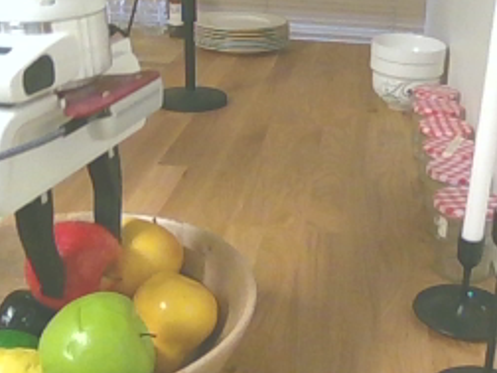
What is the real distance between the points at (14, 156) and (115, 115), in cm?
11.9
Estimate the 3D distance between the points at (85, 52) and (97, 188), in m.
0.146
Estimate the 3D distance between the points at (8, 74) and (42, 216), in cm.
12.5
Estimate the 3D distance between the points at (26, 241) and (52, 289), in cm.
4.6
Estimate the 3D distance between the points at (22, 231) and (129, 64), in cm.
16.0
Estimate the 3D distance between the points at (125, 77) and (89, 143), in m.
0.070
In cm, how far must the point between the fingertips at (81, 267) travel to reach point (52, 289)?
4.1
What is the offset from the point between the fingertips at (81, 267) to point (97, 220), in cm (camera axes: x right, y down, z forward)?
0.7, -3.7, 2.1
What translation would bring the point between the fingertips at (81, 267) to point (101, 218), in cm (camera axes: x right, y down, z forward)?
1.1, -3.9, 1.8
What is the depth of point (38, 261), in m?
0.595
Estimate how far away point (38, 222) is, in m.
0.571
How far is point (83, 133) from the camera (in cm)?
59.8
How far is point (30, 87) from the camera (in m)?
0.515
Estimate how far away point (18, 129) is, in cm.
53.3
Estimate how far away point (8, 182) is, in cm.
52.5
